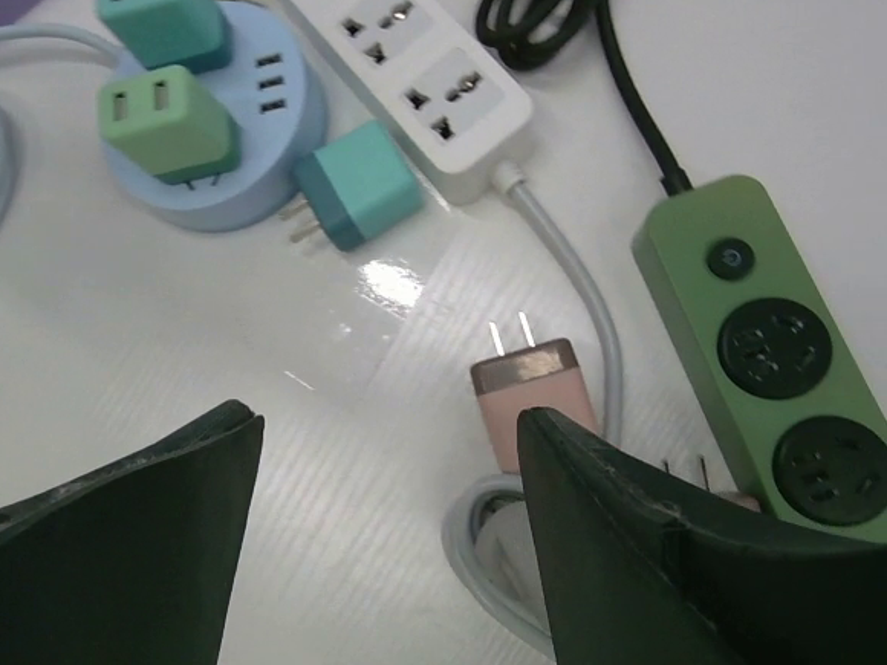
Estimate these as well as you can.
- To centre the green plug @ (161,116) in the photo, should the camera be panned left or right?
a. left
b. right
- a
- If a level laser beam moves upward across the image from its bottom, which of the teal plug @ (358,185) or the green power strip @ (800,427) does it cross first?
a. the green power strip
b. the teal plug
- a
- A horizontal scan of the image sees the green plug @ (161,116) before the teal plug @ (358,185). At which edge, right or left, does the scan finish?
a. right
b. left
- a
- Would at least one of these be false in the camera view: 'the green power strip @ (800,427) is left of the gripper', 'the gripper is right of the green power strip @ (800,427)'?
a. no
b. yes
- b
